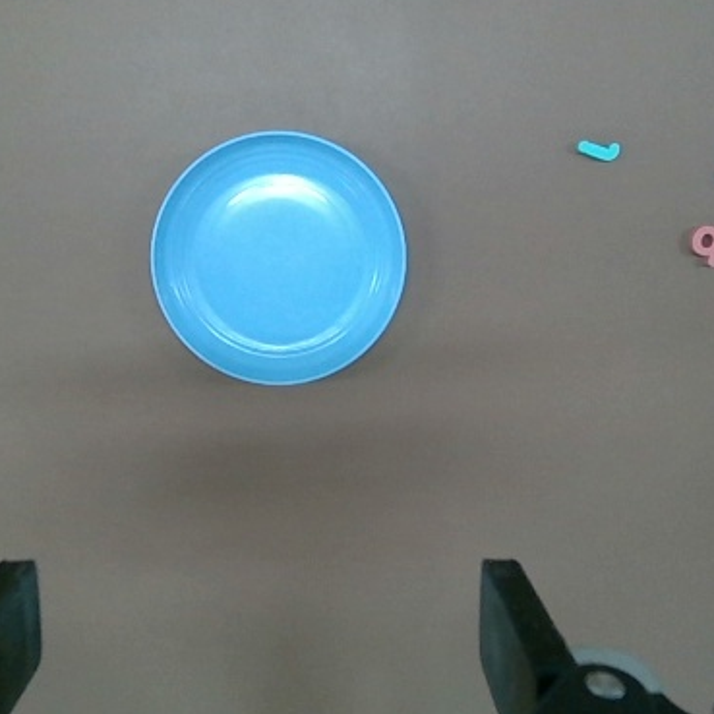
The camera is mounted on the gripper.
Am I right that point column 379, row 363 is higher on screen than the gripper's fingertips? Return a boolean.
True
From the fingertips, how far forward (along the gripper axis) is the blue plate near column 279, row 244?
44 centimeters
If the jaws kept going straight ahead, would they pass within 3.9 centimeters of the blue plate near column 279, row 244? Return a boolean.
False
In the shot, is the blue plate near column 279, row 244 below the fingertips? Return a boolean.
False
